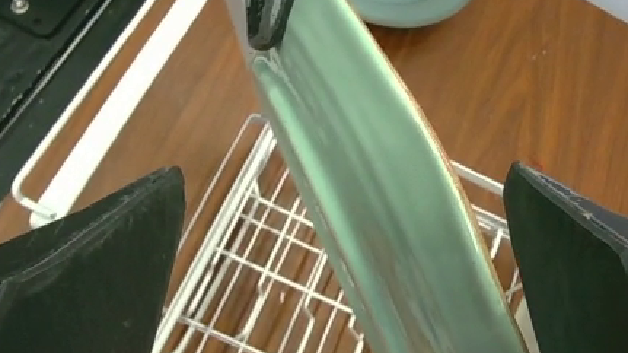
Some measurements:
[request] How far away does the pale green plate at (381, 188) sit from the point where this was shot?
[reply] 121 mm
